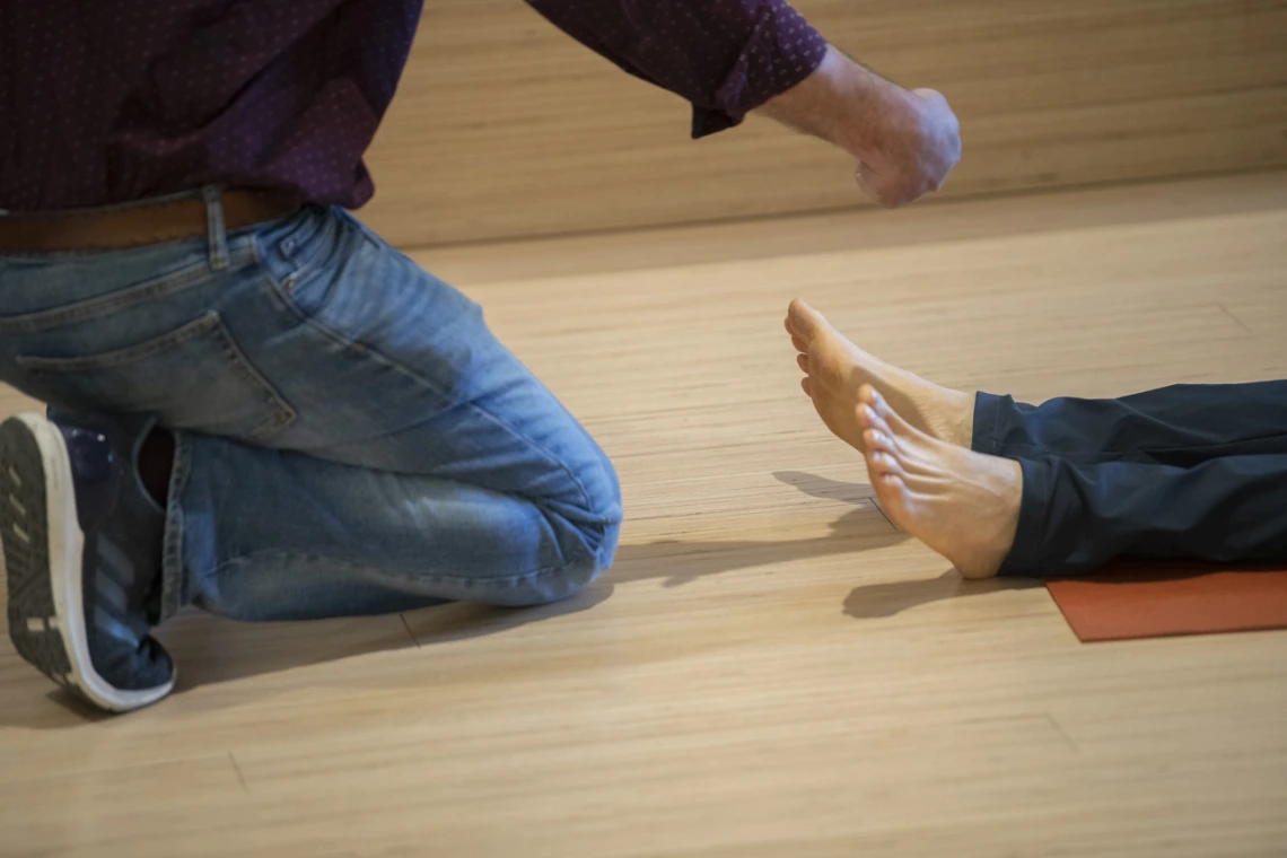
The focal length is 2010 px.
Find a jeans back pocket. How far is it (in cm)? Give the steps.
Pixel: (172, 384)
Opposite edges: (19, 366), (292, 409)
Size in the image = sqrt((292 - 19)**2 + (409 - 366)**2) = 276 px
True size ~ 20.7 cm
Depth = focal length * true size / size in the image = 2010 * 20.7 / 276 = 150.8 cm
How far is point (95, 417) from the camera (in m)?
1.525
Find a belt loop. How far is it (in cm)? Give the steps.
Pixel: (215, 227)
Opposite edges: (211, 185), (220, 270)
Size in the image = sqrt((220 - 211)**2 + (270 - 185)**2) = 85 px
True size ~ 6.2 cm
Depth = focal length * true size / size in the image = 2010 * 6.2 / 85 = 146.6 cm
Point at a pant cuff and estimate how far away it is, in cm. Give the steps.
Pixel: (174, 531)
Opposite edges: (167, 619), (182, 432)
Size in the image = sqrt((182 - 167)**2 + (619 - 432)**2) = 188 px
True size ~ 14.3 cm
Depth = focal length * true size / size in the image = 2010 * 14.3 / 188 = 152.9 cm
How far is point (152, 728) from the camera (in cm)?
151.7
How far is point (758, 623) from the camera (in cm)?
159.9
